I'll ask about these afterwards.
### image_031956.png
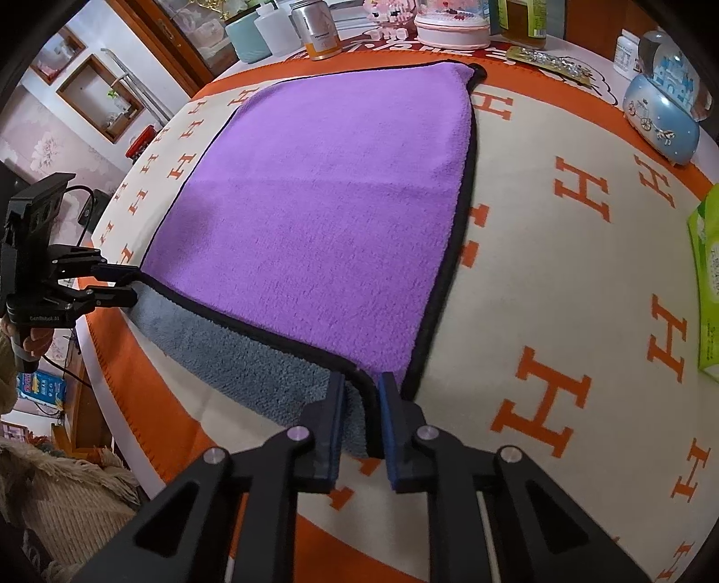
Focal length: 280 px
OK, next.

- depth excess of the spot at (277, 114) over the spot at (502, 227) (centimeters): 9.2
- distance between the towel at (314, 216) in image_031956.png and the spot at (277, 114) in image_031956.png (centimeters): 17.3
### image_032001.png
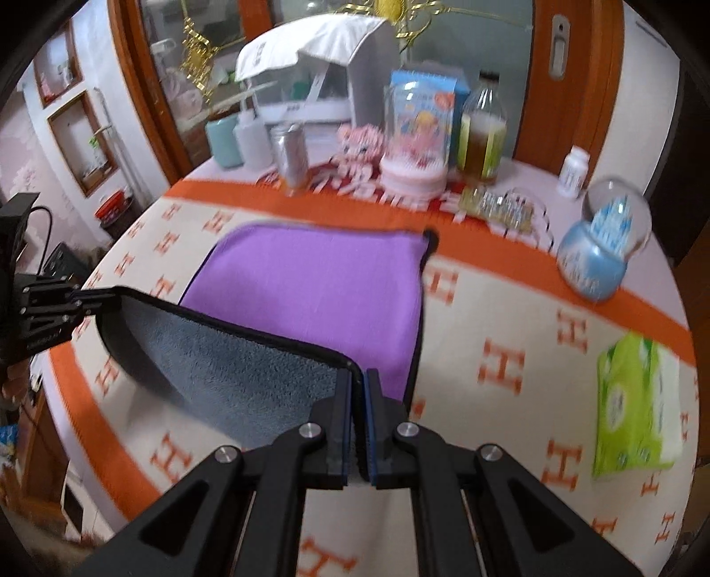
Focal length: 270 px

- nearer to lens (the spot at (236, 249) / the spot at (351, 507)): spot at (351, 507)
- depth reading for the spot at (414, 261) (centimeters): 28.8
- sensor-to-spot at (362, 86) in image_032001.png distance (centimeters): 38.7
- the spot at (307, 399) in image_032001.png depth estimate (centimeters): 12.6
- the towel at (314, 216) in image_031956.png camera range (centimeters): 17.2
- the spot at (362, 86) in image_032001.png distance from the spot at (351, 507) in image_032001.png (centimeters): 60.9
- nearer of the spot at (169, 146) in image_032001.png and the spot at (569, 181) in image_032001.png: spot at (569, 181) in image_032001.png
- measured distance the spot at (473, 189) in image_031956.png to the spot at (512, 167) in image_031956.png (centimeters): 4.0
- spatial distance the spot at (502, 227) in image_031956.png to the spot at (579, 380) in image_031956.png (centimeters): 9.7
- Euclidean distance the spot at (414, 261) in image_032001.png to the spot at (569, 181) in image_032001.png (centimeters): 39.1
